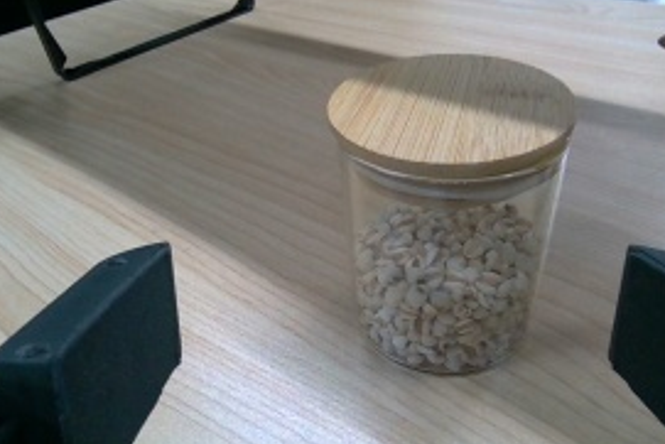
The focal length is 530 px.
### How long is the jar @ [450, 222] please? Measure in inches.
Roughly 4.0 inches at its longest.

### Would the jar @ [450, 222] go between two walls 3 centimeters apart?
No.

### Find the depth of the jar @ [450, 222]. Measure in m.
The depth is 0.135 meters.

